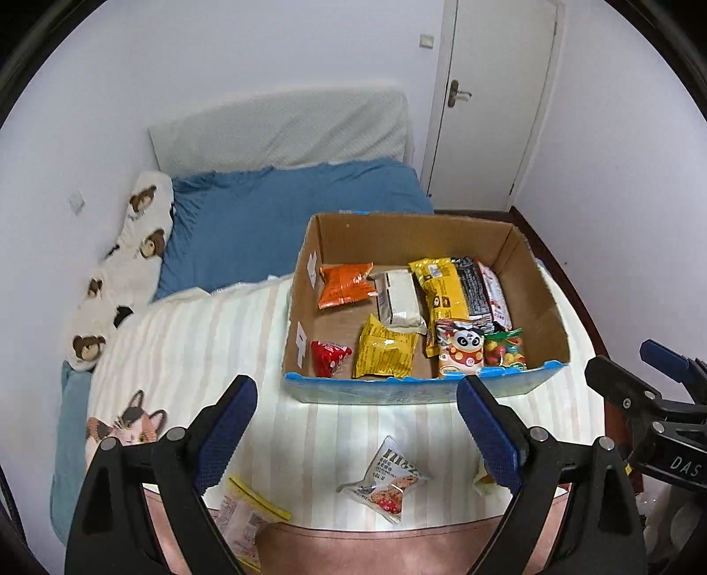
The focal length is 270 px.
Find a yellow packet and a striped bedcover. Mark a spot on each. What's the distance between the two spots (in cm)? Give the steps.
Yellow packet: at (384, 352), depth ≈ 32.8 cm
Striped bedcover: at (195, 340), depth ≈ 35.6 cm
Offset in the image plane ≈ 27.8 cm
Depth offset = 35.6 - 32.8 = 2.8 cm
Total distance = √(offset in the image plane² + depth offset²) = √(27.8² + 2.8²) = 27.9 cm
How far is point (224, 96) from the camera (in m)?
1.021
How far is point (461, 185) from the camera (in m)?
1.783
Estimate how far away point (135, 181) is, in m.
0.963
